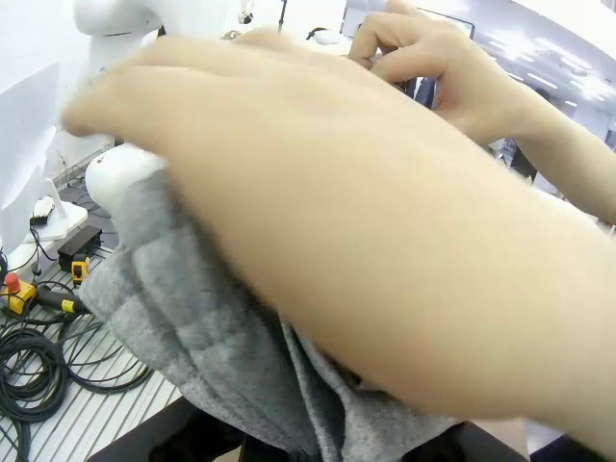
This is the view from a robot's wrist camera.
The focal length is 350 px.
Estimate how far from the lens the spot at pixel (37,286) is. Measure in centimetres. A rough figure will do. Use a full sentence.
The z-distance from the camera to the spot at pixel (37,286) is 69 cm.

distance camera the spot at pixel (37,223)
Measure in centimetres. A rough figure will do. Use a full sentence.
As far as I can tell, the spot at pixel (37,223) is 81 cm from the camera.

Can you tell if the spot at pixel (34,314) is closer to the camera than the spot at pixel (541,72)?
yes

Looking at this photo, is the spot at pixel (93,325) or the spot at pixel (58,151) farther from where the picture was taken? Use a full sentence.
For the spot at pixel (93,325) versus the spot at pixel (58,151), the deeper object is the spot at pixel (58,151).

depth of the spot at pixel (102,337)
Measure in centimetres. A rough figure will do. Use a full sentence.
From where the picture was taken, the spot at pixel (102,337) is about 66 cm away.

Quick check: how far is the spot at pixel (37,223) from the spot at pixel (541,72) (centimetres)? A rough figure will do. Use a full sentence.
Measured point to point, the spot at pixel (37,223) and the spot at pixel (541,72) are 539 cm apart.

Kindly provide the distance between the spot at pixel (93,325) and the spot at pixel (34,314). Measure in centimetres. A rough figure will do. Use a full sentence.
The direct distance between the spot at pixel (93,325) and the spot at pixel (34,314) works out to 18 cm.

